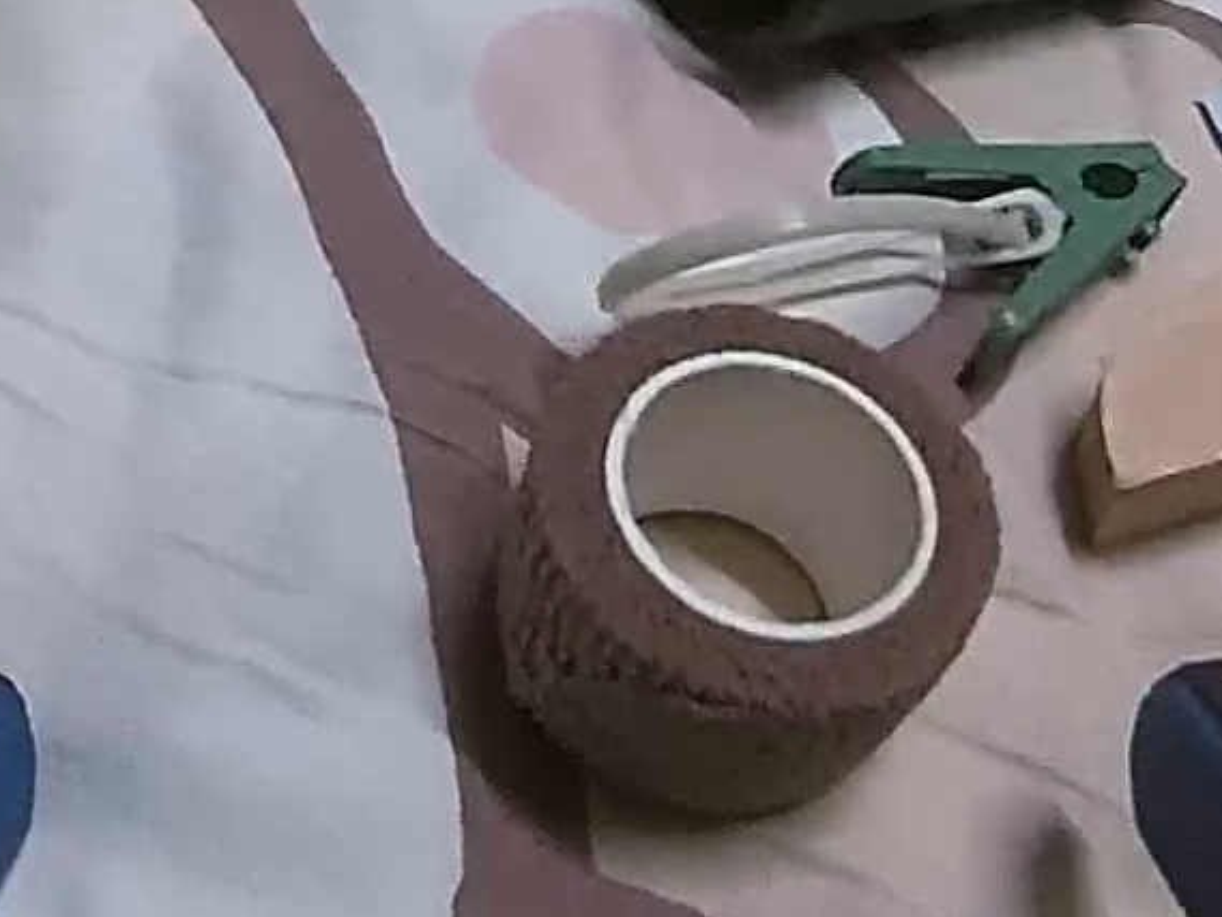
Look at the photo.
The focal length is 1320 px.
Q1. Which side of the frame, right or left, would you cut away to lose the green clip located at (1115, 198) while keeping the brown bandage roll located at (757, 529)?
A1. right

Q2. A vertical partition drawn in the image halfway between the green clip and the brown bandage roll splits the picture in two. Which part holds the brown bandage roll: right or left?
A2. left

